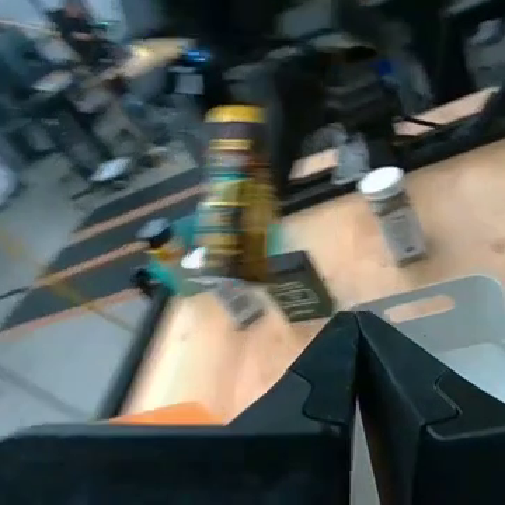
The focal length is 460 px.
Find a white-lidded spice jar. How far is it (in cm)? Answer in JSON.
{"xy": [382, 184], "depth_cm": 47.3}
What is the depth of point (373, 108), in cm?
62.0
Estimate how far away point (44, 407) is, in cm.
212.2
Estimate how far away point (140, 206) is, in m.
3.580
